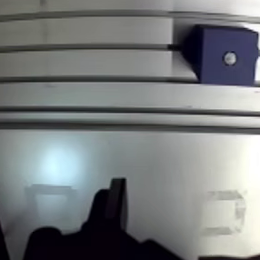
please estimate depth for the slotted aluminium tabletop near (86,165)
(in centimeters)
around 57.3 cm
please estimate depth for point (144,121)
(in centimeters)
around 55.1 cm
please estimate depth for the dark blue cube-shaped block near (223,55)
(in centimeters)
around 43.4 cm
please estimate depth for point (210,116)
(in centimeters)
around 54.3 cm
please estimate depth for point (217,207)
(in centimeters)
around 59.3 cm
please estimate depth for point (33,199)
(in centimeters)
around 60.4 cm
